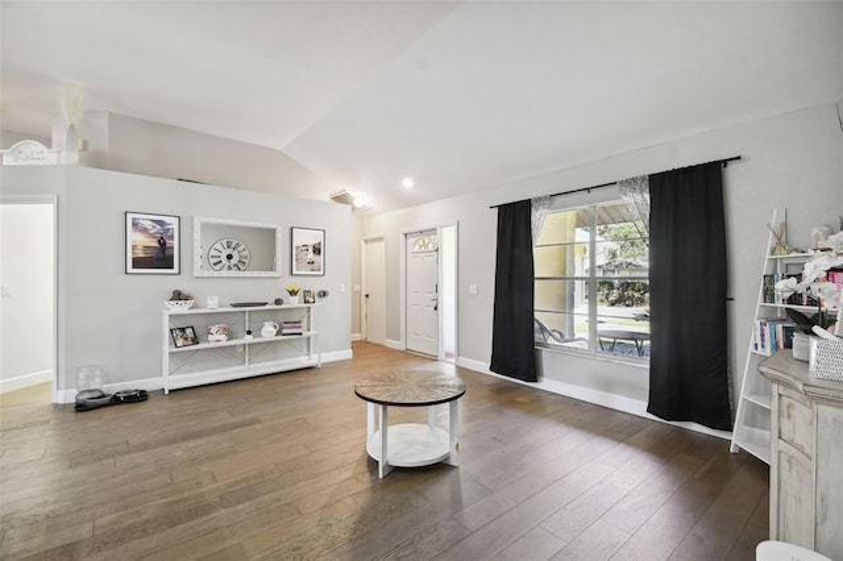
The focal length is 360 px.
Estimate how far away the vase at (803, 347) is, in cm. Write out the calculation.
Opposite edges: (802, 332), (802, 361)
True size ~ 14.2 cm
Size in the image = 361 - 332 = 29 px
Depth = focal length * true size / size in the image = 360 * 14.2 / 29 = 176.3 cm
